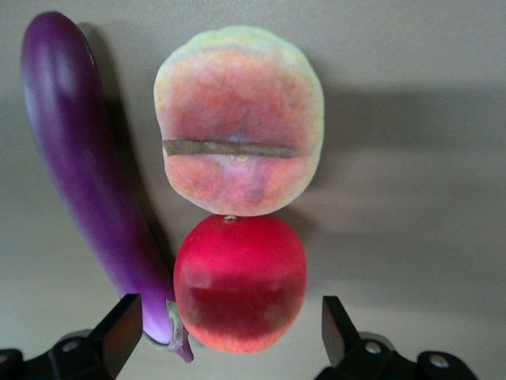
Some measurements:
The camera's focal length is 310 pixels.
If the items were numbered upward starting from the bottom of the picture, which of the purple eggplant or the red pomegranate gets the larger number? The purple eggplant
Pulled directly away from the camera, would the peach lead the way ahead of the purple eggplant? No
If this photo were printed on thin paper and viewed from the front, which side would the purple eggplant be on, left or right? Left
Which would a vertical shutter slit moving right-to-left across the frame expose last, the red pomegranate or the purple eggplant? The purple eggplant
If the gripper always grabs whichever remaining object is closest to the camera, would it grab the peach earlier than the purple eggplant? Yes
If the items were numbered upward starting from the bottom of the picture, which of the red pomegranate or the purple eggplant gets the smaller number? The red pomegranate
